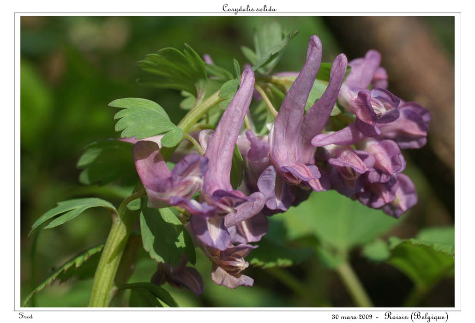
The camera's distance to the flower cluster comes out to 86mm.
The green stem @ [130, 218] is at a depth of 88mm.
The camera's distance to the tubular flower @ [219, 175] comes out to 83mm.
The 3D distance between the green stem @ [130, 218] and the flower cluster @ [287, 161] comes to 21mm.
